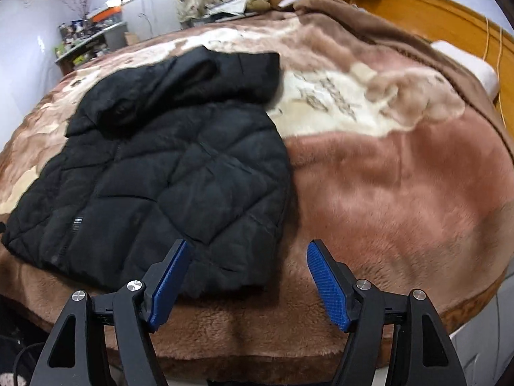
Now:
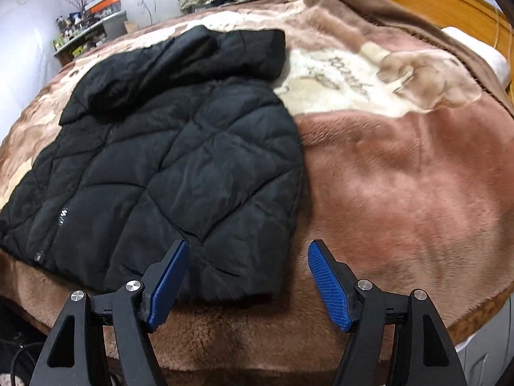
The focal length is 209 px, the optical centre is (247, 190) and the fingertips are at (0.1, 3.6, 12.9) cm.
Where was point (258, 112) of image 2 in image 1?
[253, 136]
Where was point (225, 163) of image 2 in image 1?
[225, 182]
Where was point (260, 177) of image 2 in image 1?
[254, 194]
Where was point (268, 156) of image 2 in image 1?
[261, 176]
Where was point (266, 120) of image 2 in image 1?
[260, 144]
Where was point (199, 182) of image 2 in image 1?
[203, 197]
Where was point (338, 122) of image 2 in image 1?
[325, 143]
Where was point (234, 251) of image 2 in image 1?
[233, 253]
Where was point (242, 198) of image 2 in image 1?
[239, 211]
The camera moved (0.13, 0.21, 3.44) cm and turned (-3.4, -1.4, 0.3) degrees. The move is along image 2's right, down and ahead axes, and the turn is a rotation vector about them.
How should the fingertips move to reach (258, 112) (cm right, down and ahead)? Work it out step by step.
Same point in image 1: (253, 136)
Lens distortion: too large to triangulate
Depth: about 20.2 cm
Right of the camera: about 1.1 cm
Down from the camera: about -7.9 cm
From the fingertips = (right, down, depth) - fingertips = (1.1, -7.9, 20.2) - (0.1, 3.6, 12.9) = (1.0, -11.5, 7.3) cm
Between the fingers? no
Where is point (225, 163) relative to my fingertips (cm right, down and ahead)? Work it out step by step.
Same point in image 1: (225, 182)
Lens distortion: small
Corrected for the turn = (225, 182) rotated by (3.4, 1.4, -0.3) degrees = (230, 170)
Shift in y = 170 - 163 = 7 px, too small to triangulate
Depth: about 17.1 cm
Right of the camera = (x - centre x) * depth / focal length = (225 - 247) * 17.1 / 209 = -1.8 cm
Down from the camera = (y - centre y) * depth / focal length = (163 - 190) * 17.1 / 209 = -2.2 cm
From the fingertips = (right, down, depth) - fingertips = (-1.8, -2.2, 17.1) - (0.1, 3.6, 12.9) = (-1.9, -5.8, 4.2) cm
Between the fingers? no
